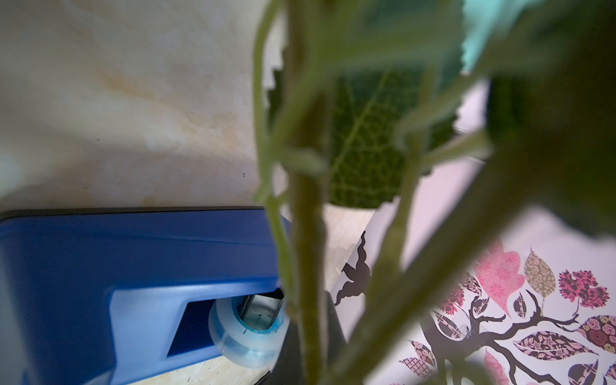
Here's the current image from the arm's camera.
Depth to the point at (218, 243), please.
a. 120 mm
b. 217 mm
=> a
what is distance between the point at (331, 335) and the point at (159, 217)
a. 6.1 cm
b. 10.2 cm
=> b
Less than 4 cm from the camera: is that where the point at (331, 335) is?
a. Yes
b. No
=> b
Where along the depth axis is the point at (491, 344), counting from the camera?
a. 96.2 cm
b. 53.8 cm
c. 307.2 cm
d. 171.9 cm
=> b
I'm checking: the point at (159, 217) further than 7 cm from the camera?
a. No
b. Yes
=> b
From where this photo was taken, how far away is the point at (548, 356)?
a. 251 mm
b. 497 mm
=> b
